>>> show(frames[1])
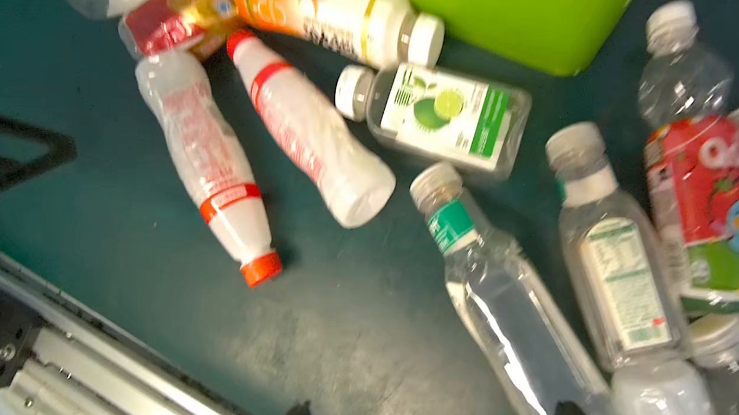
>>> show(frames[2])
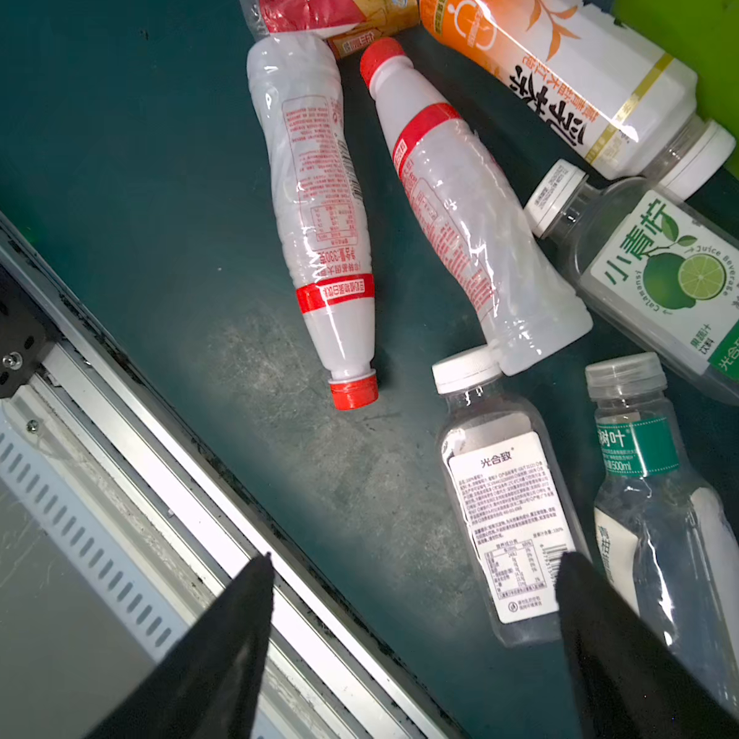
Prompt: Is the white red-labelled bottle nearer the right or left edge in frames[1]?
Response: Left

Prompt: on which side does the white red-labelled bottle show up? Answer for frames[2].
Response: Right

